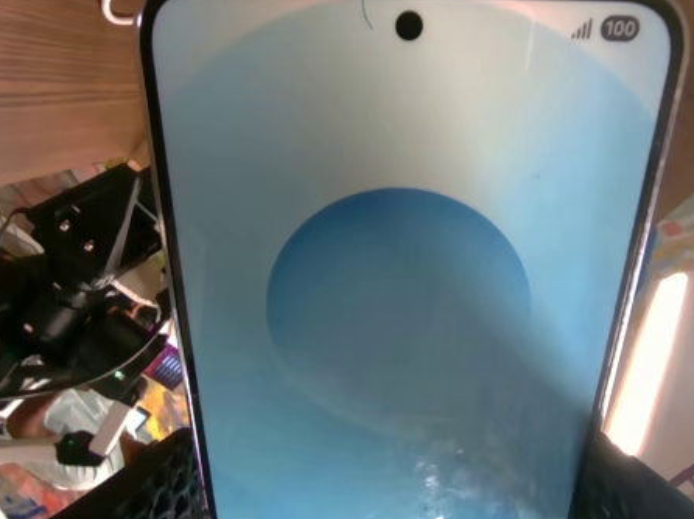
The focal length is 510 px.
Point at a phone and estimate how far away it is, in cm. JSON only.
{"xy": [410, 140], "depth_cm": 6.9}
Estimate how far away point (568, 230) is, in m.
0.073
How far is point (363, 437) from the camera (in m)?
0.085
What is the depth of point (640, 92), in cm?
6.6
